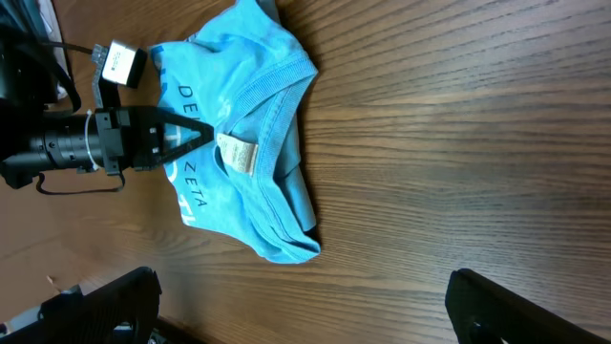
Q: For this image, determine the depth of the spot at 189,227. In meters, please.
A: Around 0.461 meters.
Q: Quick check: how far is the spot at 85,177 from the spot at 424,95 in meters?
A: Around 0.670 meters.
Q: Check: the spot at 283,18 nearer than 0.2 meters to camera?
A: No.
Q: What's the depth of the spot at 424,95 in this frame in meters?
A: Around 0.232 meters.
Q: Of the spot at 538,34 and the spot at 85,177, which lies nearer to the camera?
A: The spot at 538,34.
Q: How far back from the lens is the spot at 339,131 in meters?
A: Around 0.279 meters.
